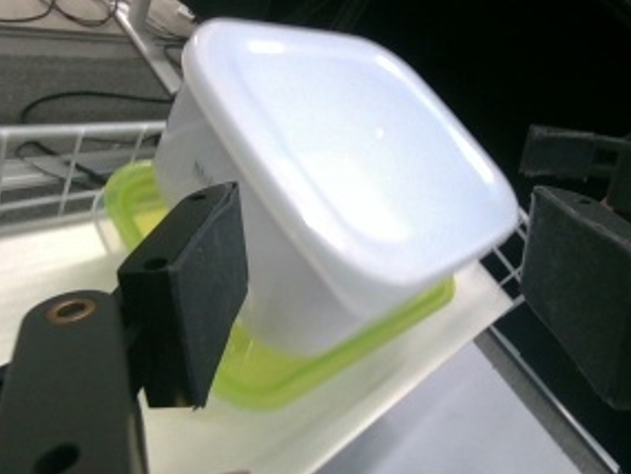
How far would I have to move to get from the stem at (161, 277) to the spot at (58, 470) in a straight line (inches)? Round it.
I don't see any stem in this image.
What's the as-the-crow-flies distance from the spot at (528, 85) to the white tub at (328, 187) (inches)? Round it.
Estimated: 47 inches.
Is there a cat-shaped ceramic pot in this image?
No
